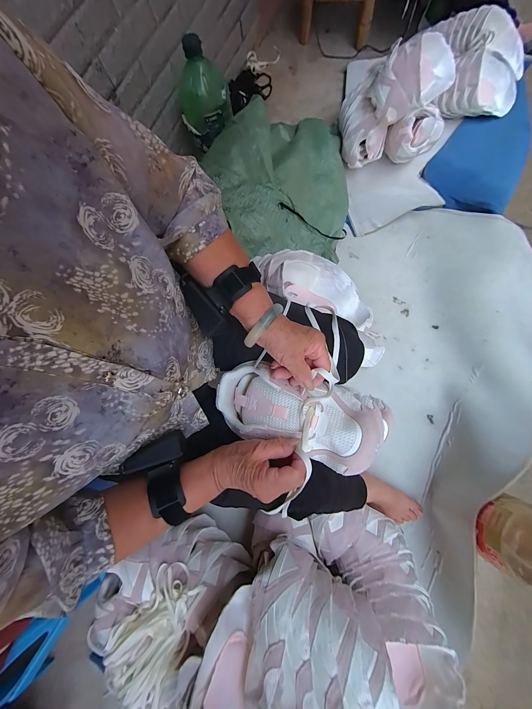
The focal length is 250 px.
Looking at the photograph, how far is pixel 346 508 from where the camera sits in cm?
55.7

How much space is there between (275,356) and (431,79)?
1097mm

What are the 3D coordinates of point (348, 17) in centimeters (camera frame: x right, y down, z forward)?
(35.1, -144.7, 101.8)

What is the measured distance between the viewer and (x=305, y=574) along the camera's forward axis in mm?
474

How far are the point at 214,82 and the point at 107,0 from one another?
0.272m

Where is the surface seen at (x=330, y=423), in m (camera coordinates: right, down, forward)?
(0.085, 0.090, 0.337)

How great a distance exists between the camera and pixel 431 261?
805 millimetres

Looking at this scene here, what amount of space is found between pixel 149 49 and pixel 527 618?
68.65 inches

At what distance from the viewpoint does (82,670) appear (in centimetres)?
66.0

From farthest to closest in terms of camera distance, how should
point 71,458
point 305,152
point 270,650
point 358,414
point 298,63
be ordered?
point 298,63 > point 305,152 > point 270,650 > point 358,414 > point 71,458

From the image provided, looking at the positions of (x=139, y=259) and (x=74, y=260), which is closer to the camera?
(x=74, y=260)

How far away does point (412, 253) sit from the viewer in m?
0.829

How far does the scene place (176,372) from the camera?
0.876ft

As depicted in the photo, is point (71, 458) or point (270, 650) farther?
point (270, 650)

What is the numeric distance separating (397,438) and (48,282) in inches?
33.07

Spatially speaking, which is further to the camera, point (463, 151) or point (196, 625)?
point (463, 151)

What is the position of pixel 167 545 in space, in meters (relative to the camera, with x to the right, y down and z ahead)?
(-0.221, 0.424, 0.571)

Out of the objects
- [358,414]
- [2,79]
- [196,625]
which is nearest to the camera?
[2,79]

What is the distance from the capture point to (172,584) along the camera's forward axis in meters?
0.525

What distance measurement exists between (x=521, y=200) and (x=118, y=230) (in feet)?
4.195

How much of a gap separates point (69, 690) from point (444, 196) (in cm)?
179.0

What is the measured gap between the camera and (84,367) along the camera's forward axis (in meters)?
0.192

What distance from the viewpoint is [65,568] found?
0.744ft
